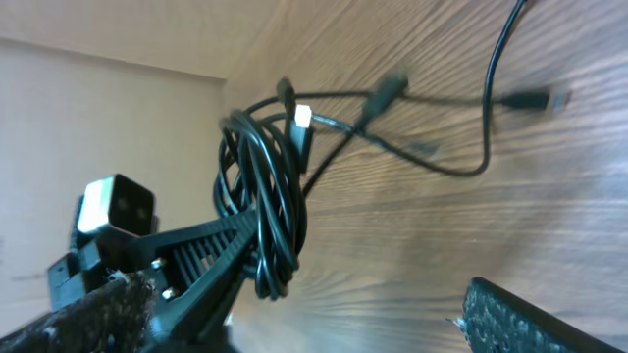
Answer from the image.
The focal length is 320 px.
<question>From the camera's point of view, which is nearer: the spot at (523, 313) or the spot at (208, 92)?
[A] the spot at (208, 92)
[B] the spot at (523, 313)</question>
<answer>[B]</answer>
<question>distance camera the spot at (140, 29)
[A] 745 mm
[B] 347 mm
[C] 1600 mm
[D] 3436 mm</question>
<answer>[A]</answer>
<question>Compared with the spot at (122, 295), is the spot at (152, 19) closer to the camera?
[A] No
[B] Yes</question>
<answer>[A]</answer>
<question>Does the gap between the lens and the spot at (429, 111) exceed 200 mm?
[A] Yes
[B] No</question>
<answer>[A]</answer>
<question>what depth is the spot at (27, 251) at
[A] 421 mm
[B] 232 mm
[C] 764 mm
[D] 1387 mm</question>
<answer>[C]</answer>
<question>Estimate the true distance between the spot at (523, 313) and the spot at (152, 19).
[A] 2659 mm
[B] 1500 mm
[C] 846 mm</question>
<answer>[C]</answer>
